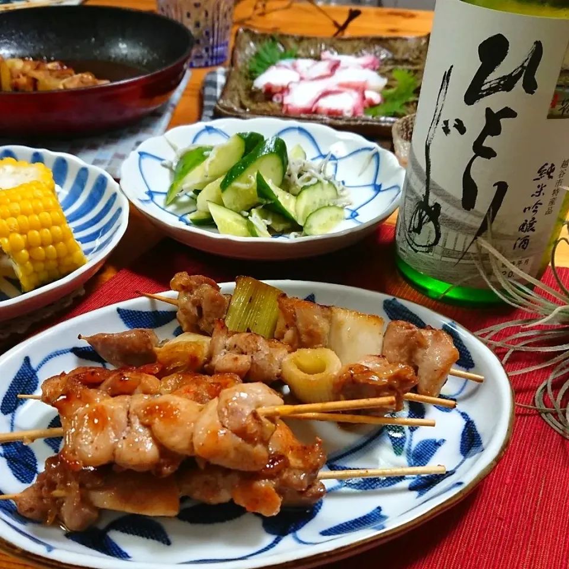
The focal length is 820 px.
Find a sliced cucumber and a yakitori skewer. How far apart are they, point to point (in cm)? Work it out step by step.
Sliced cucumber: at (248, 172), depth ≈ 40.8 cm
Yakitori skewer: at (351, 402), depth ≈ 28.0 cm
Difference in the image plane ≈ 10.5 cm
Depth difference = 40.8 - 28.0 = 12.8 cm
Total distance = √(difference in the image plane² + depth difference²) = √(10.5² + 12.8²) = 16.6 cm
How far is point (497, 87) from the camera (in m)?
0.32
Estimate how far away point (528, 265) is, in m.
0.35
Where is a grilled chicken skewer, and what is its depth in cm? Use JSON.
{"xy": [168, 419], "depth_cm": 27.3}
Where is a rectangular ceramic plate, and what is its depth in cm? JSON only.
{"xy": [313, 48], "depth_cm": 62.0}
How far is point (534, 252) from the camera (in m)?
0.35
